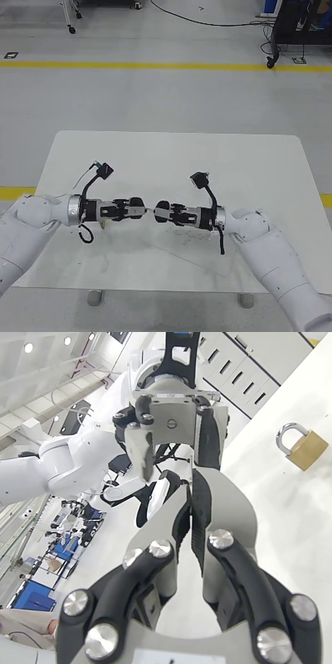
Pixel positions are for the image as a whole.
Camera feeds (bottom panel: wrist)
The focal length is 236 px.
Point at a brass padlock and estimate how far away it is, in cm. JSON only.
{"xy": [305, 448], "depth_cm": 29.2}
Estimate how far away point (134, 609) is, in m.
0.069
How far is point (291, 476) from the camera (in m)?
0.322
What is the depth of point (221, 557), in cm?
7.7
